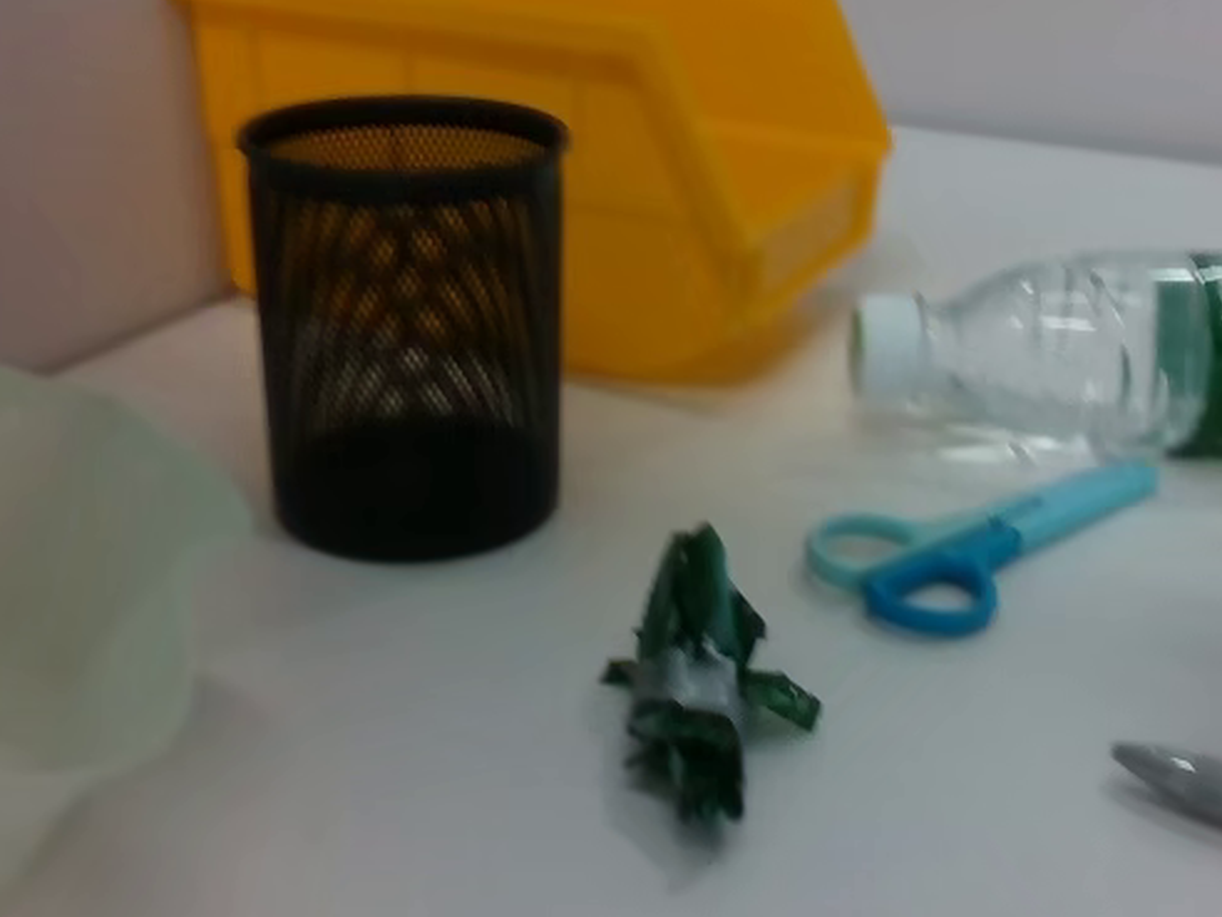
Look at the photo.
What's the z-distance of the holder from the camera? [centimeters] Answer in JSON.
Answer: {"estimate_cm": 35.7}
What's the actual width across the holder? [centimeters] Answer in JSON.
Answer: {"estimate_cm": 7.4}
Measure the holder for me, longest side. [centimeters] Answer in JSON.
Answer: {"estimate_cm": 12.7}
